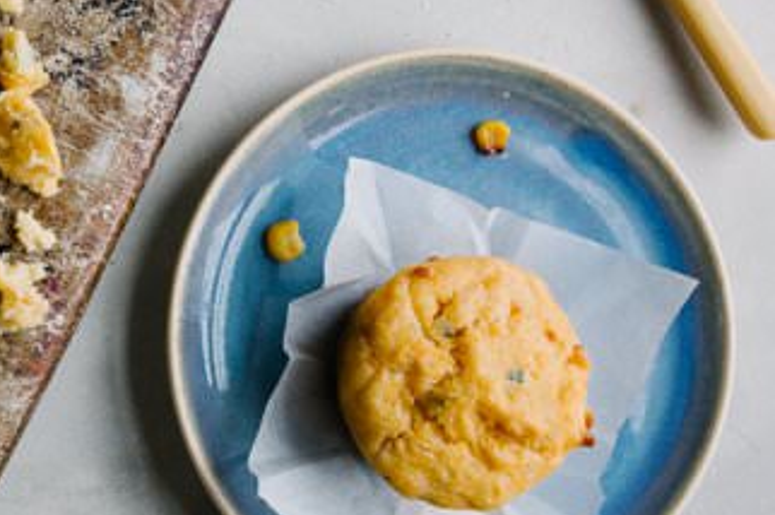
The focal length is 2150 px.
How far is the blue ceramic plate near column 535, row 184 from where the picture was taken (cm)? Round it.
64 centimeters
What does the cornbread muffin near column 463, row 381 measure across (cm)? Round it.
7 centimeters
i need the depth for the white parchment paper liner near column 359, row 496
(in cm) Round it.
61 centimeters
